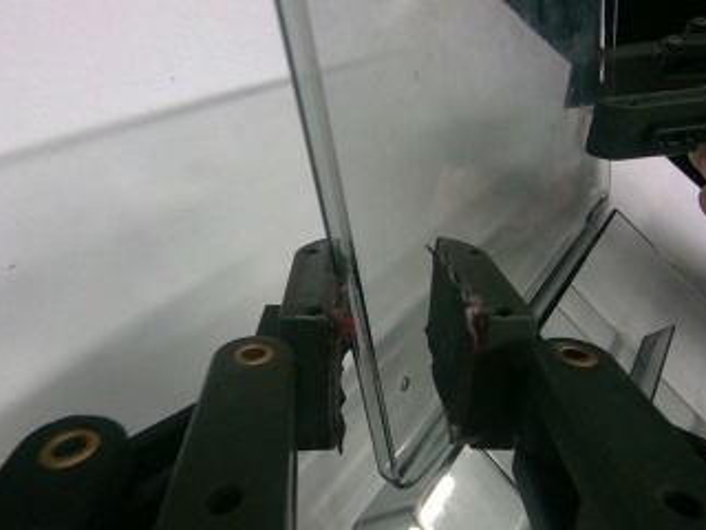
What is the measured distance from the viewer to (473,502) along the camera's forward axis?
0.161 m

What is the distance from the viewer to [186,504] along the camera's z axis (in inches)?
1.83

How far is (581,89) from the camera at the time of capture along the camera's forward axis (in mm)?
212

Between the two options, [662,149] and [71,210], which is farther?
[662,149]

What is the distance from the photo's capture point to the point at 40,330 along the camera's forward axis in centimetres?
13.0

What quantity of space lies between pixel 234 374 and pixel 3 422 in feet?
0.294

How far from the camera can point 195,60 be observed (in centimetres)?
21.4

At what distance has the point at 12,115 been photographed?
16.0 cm

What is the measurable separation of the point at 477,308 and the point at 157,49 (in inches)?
7.73

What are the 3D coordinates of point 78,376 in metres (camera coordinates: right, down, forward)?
(-0.075, 0.030, 0.128)

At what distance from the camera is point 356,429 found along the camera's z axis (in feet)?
0.516

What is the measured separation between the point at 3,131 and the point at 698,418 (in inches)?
12.77

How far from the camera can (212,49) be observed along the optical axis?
0.224 m

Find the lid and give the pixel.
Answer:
[471,133]

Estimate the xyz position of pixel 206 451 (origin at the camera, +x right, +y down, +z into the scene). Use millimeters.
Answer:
(-16, 21, 53)

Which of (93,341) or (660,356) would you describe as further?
(660,356)

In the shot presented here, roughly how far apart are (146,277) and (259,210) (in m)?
0.052

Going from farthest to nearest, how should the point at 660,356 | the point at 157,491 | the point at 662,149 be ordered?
the point at 660,356 > the point at 662,149 > the point at 157,491
